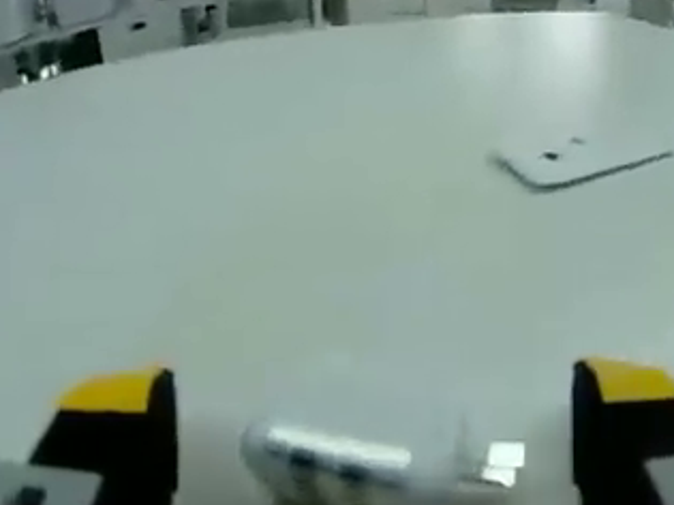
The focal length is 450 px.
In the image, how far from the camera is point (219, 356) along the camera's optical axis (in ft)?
0.537

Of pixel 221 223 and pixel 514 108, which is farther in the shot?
pixel 514 108

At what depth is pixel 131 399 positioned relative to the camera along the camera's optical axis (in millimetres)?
95

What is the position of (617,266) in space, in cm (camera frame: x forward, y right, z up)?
(17.6, 12.5, -1.2)

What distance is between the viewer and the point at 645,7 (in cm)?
240.8

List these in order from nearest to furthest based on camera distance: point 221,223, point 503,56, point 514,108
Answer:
point 221,223
point 514,108
point 503,56

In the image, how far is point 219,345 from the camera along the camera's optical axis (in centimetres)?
16.8

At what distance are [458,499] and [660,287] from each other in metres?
0.127

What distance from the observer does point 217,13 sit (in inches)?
60.71

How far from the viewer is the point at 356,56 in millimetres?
524

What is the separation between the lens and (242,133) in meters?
0.340

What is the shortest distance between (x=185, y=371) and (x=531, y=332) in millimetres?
128

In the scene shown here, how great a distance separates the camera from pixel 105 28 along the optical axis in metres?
1.587

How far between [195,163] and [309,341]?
187 mm

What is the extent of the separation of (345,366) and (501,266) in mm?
83

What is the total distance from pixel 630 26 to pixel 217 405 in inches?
38.14

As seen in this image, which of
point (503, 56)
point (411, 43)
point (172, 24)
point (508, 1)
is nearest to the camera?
point (503, 56)

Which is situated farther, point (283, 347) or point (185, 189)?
point (185, 189)

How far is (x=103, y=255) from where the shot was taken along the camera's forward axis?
221 millimetres

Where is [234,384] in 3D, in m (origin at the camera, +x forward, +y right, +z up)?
(0.153, -0.036, -0.048)

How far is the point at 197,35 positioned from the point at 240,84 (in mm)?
1582

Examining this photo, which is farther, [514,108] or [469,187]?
[514,108]

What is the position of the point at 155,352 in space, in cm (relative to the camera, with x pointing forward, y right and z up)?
(16.6, -7.1, -4.2)
